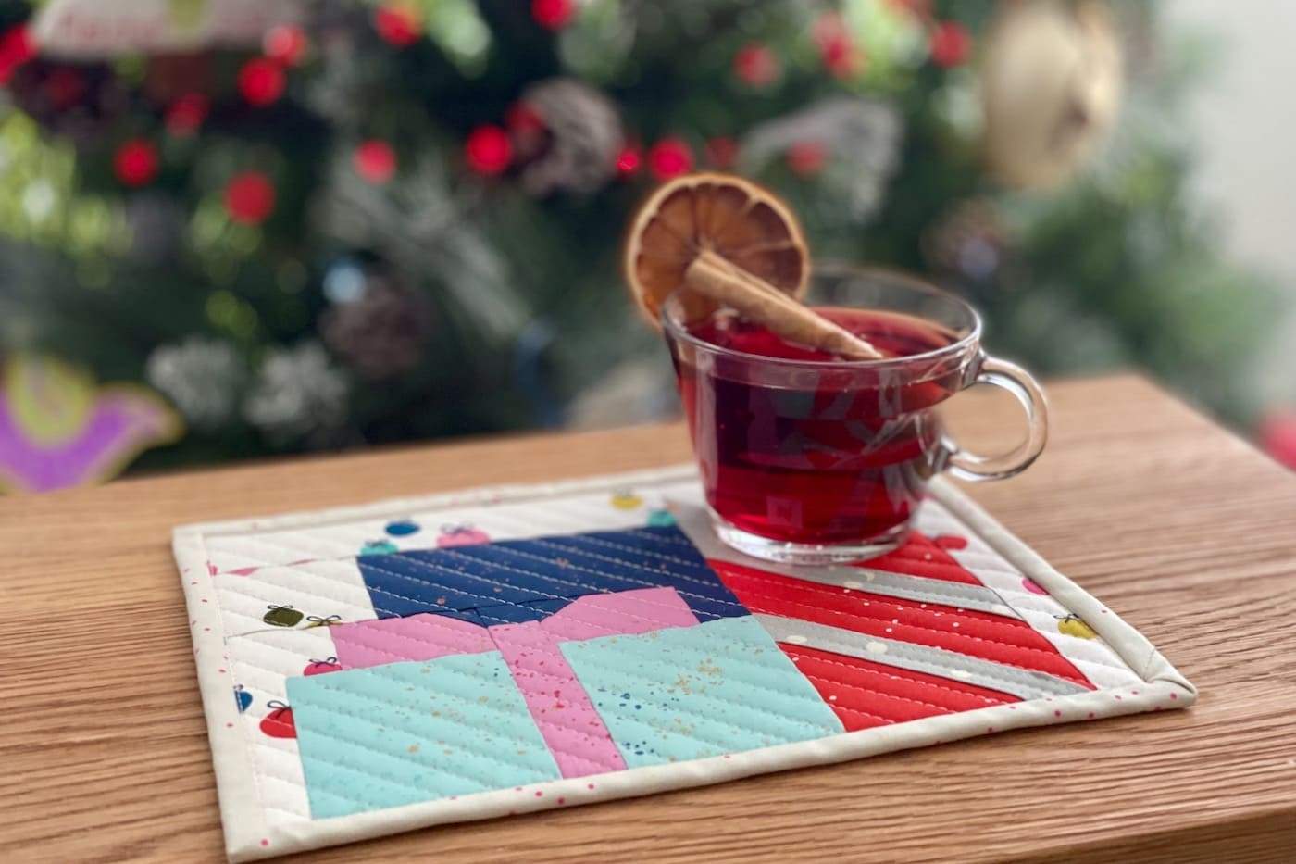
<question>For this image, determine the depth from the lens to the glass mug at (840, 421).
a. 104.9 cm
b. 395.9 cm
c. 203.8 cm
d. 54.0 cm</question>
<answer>d. 54.0 cm</answer>
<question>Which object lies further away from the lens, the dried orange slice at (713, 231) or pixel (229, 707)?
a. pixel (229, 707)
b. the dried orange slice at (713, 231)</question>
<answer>b. the dried orange slice at (713, 231)</answer>
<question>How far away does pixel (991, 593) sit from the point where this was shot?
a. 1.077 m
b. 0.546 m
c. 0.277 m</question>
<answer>b. 0.546 m</answer>
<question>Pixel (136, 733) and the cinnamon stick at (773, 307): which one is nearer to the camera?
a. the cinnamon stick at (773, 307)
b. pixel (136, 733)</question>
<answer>b. pixel (136, 733)</answer>
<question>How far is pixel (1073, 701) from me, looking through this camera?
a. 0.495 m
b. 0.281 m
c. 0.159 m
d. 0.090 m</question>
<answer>a. 0.495 m</answer>
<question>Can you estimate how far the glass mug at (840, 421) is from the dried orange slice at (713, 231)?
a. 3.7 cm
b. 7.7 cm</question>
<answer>b. 7.7 cm</answer>
